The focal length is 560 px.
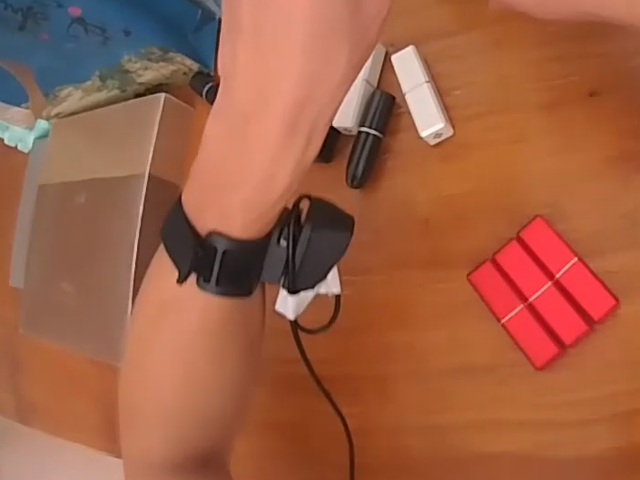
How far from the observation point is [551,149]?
0.340 metres

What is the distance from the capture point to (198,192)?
0.275m

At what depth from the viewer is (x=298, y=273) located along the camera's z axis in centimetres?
30.6

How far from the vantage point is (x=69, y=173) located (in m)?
0.582

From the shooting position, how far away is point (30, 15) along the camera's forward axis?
16.07 inches

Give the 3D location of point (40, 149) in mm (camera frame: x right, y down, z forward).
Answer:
(-374, -101, 657)

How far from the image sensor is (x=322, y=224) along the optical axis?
302mm

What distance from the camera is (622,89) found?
1.059ft

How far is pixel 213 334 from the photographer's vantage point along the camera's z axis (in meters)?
0.294

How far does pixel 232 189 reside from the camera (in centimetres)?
26.5
